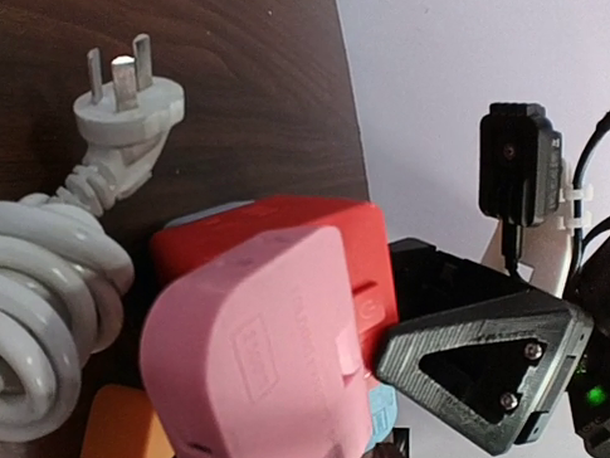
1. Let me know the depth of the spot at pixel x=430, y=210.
~54 cm
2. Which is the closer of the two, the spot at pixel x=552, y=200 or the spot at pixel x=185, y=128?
the spot at pixel x=552, y=200
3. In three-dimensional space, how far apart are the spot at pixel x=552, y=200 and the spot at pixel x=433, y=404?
~10 cm
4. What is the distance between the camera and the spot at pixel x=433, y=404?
~13 cm
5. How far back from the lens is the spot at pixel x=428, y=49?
~53 cm
